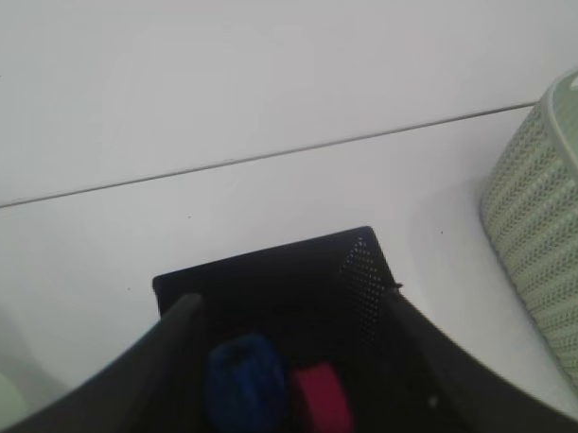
camera-nearest of the spot at (205, 362) and the spot at (184, 83) = spot at (205, 362)
camera-nearest of the spot at (570, 313) and the spot at (385, 157) = spot at (570, 313)
camera-nearest of the spot at (358, 215) and the spot at (161, 344) = spot at (161, 344)
